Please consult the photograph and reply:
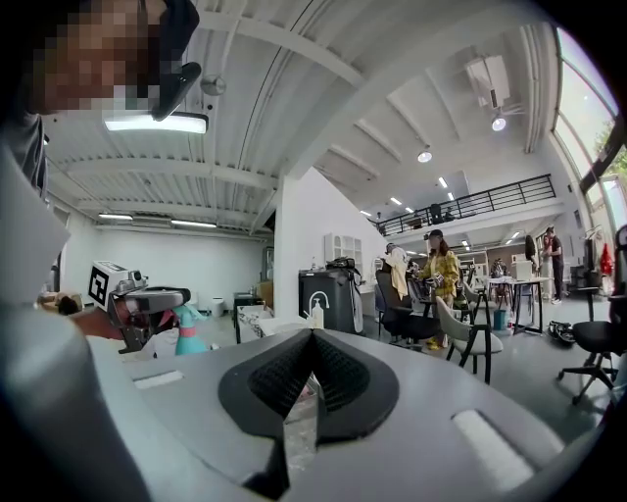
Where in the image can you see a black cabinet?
[328,300]

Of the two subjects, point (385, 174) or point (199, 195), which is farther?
point (385, 174)

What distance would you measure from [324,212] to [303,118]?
214.9 centimetres

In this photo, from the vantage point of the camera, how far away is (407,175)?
5.68m

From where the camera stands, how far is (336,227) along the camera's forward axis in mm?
3410

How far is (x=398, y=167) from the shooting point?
5.90m

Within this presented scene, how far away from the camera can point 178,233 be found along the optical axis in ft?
11.32

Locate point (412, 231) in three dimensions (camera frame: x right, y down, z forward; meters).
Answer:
(3.912, -0.824, 5.319)

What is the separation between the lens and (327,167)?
20.008ft

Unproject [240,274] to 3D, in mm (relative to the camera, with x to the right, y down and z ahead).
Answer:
(-2485, 717, 4516)

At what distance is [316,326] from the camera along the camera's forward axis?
115.4 centimetres

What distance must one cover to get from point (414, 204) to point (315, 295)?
8.88m

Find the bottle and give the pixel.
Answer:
(188,332)

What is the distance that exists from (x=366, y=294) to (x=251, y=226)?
3.66 meters

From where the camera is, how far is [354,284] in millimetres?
1726

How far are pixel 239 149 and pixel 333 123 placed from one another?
127.2cm

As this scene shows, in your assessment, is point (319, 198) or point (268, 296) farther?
point (319, 198)

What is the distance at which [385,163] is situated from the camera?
19.366 ft

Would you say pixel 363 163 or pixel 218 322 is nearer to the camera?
pixel 218 322
